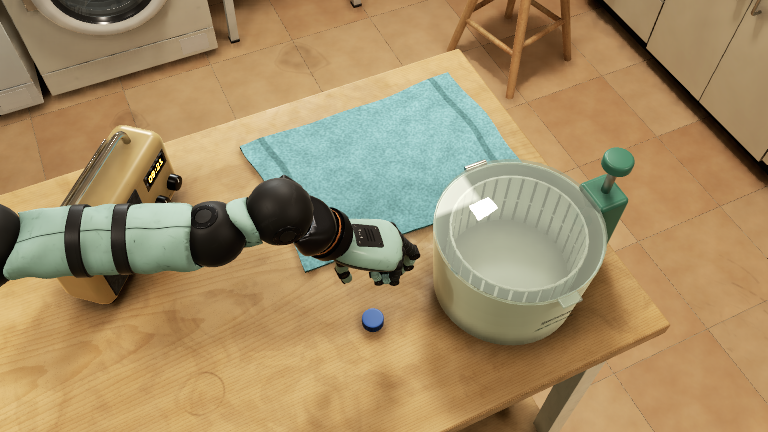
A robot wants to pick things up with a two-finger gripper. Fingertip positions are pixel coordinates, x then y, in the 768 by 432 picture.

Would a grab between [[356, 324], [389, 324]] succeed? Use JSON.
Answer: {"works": true}

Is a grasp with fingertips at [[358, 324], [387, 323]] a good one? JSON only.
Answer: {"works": true}

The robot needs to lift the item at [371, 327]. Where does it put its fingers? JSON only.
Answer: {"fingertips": [[355, 321], [390, 321]]}

